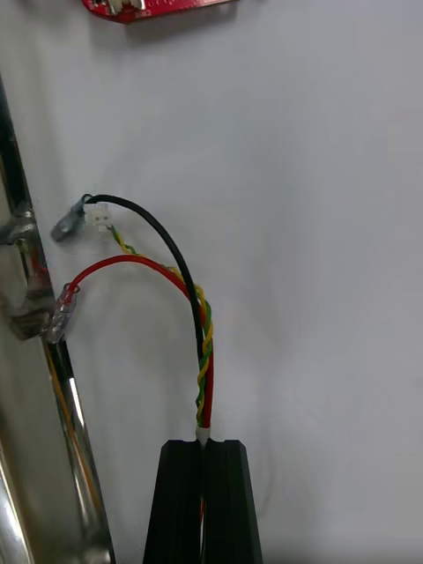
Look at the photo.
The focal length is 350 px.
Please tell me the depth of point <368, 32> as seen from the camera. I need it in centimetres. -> 9.2
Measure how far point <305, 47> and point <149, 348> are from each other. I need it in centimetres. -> 10.3
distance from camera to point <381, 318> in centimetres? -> 11.3
